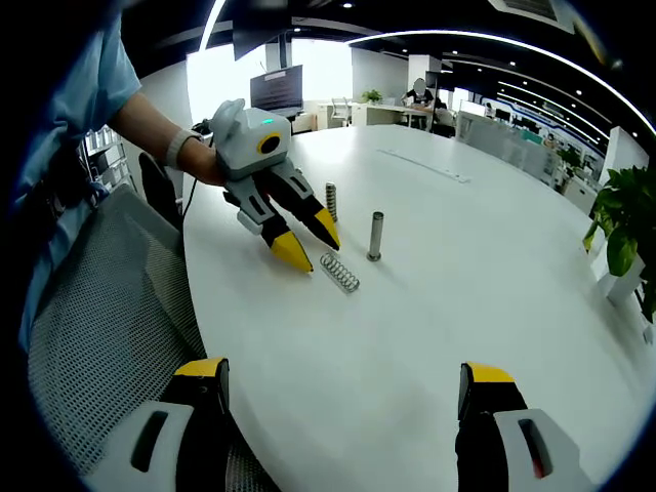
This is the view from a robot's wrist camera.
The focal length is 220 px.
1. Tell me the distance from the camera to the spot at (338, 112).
Approximately 362.5 centimetres.
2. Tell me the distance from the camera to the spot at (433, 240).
Approximately 27.9 centimetres.
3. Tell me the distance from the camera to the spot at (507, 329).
Approximately 17.2 centimetres.
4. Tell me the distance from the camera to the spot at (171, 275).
Approximately 26.5 centimetres.
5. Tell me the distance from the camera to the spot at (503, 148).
Approximately 72.8 centimetres.
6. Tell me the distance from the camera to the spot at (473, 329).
Approximately 17.9 centimetres.
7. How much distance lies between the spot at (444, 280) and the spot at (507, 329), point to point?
Approximately 9.6 centimetres.
